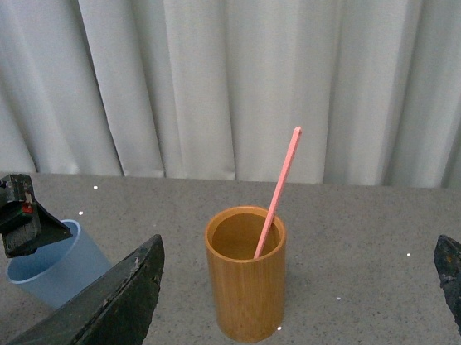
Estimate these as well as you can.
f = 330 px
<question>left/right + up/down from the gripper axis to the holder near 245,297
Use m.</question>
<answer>In the tool frame, pointing the fingers straight at the holder near 245,297 calls for a shift of 0.028 metres to the left and 0.199 metres down.</answer>
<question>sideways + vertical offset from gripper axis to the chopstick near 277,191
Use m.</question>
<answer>Move 0.003 metres to the right and 0.119 metres down.</answer>
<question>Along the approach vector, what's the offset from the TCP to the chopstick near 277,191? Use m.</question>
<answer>Estimated 0.206 metres.</answer>
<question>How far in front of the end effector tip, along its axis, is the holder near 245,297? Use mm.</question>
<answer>Estimated 139 millimetres.</answer>
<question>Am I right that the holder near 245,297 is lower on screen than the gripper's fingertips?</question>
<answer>Yes.</answer>
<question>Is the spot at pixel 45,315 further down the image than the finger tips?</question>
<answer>Yes.</answer>
